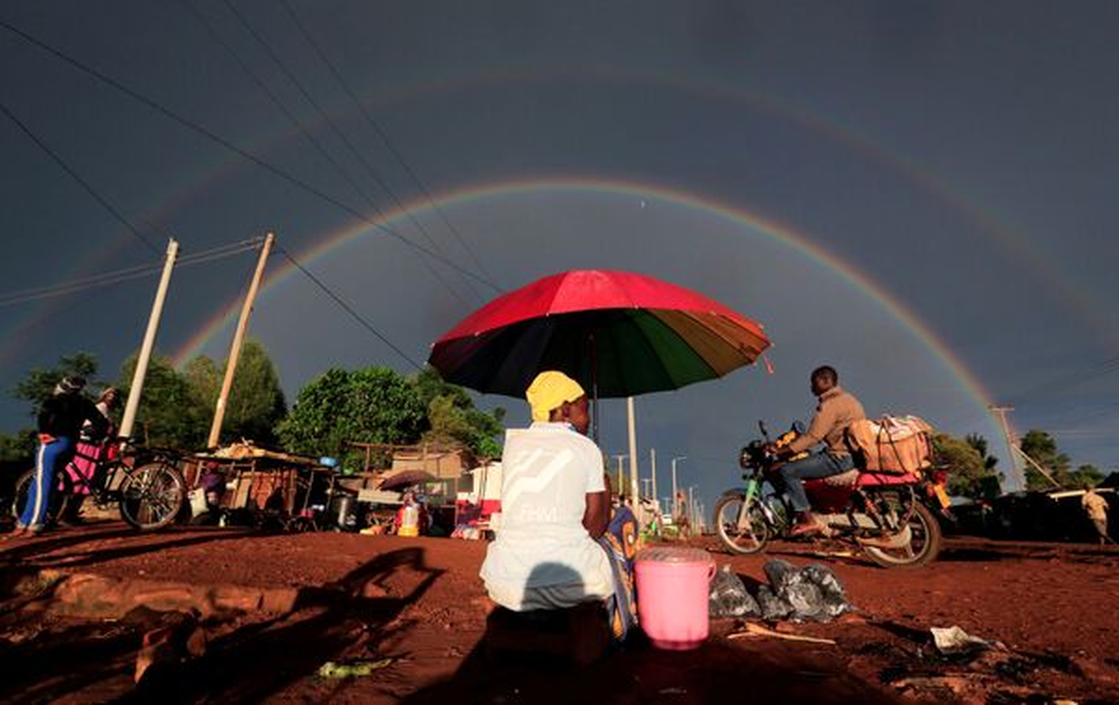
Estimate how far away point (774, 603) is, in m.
4.256
